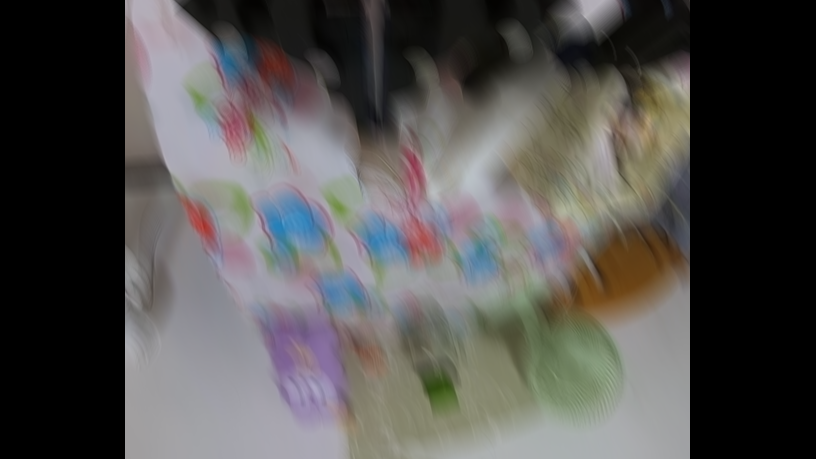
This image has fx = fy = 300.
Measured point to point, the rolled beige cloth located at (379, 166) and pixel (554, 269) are 23.1 in apart.
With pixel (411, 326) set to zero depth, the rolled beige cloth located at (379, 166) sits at -16.9 in.
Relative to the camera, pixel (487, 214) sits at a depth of 14.8 in.
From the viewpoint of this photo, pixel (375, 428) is 20.2 in away.
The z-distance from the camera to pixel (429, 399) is 18.4 in.
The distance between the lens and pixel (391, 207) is 12.7 in.
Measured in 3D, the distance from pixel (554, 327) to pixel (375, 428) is 16.1 in.
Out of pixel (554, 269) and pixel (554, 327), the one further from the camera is pixel (554, 269).
